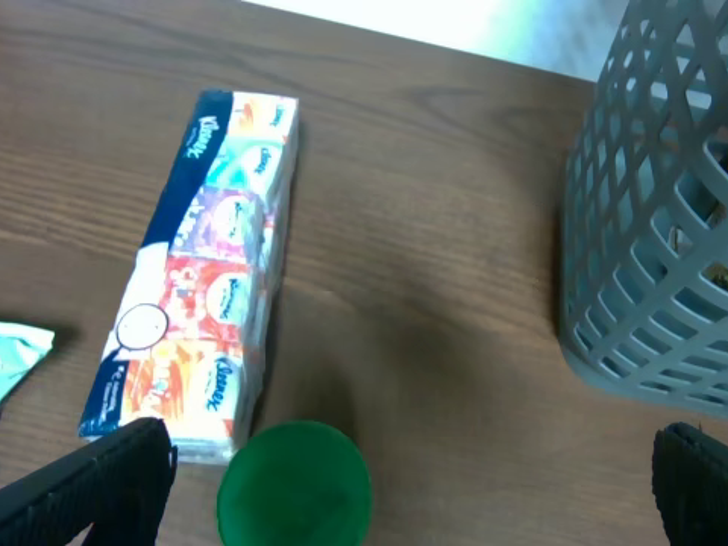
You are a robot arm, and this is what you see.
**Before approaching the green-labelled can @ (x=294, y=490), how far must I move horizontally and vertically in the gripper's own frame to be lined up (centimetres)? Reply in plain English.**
Aligning the claw with the green-labelled can @ (x=294, y=490) in the tool frame takes 5.1 centimetres to the left and 10.4 centimetres down.

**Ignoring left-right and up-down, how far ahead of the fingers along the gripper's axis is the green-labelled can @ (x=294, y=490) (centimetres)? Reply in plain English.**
The axial distance from the jaws to the green-labelled can @ (x=294, y=490) is 7.7 centimetres.

